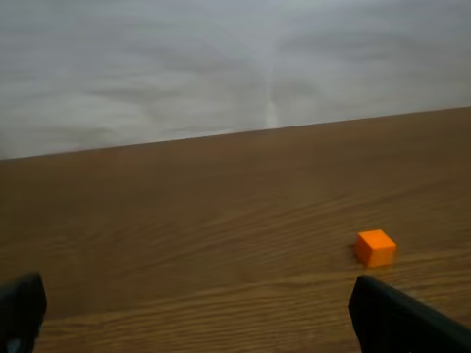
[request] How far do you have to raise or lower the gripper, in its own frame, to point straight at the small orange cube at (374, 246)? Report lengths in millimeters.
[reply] 130 millimeters down
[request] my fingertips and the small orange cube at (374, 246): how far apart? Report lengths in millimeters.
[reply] about 288 millimeters
